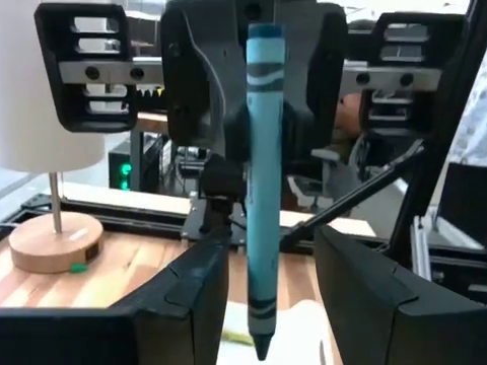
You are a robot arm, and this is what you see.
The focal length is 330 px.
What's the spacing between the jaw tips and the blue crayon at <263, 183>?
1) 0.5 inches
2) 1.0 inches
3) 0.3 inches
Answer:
2
